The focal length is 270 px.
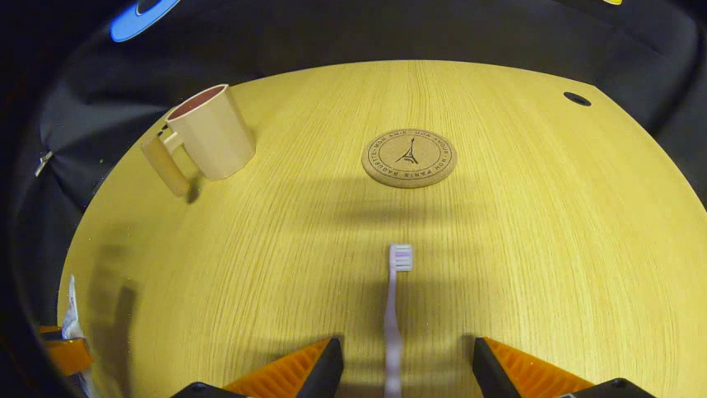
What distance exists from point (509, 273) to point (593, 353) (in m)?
0.106

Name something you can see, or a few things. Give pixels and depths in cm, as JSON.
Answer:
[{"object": "toothbrush", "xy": [393, 356], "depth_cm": 13.6}, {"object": "coaster", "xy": [409, 159], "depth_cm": 25.4}, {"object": "desktop", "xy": [609, 258], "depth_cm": 14.0}]

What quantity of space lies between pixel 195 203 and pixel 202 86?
46.0 cm

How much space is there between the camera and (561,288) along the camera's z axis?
5.48 inches

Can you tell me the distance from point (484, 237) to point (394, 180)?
9.8cm

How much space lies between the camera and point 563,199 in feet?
0.631

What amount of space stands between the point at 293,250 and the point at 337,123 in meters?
0.201

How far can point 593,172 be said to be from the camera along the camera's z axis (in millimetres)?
206

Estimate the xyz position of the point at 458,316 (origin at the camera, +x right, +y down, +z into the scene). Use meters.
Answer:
(0.068, 0.087, 0.148)

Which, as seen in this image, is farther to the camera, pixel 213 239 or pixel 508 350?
pixel 213 239

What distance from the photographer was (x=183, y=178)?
0.249 m

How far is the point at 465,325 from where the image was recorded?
0.142 m

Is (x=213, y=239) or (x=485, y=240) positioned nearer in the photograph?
(x=485, y=240)

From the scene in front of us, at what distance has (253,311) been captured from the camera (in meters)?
0.177

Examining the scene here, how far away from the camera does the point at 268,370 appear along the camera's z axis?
0.099m

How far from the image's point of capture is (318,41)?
434 mm

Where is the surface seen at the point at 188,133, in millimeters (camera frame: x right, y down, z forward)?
(-177, -83, 234)

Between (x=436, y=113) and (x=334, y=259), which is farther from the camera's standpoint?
(x=436, y=113)
